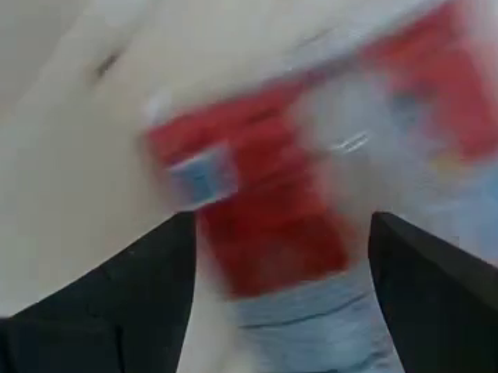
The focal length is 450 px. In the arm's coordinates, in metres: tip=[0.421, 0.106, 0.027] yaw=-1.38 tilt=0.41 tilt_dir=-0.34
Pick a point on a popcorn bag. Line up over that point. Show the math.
Popcorn bag: at (378, 131)
Going straight down, the gripper lands at: (279, 228)
Error right in the picture ≈ 0.028 m
Error up in the picture ≈ 0.025 m
Picture right, in the arm's axes = (cos(yaw), sin(yaw)) = (cos(-1.38), sin(-1.38)) = (0.190, -0.982)
Picture up, in the arm's axes = (-sin(yaw), cos(yaw)) = (0.982, 0.190)
Move = error right × picture right + error up × picture up = 0.028 × (0.190, -0.982) + 0.025 × (0.982, 0.190) = (0.030, -0.023) m
Target = tip + move = (0.421, 0.106) + (0.030, -0.023) = (0.451, 0.083) m
Length of the move = √(0.030² + (-0.023)²) = 0.038 m
Already lined up (within 0.02 m)? 0.038 ≥ 0.02, so no
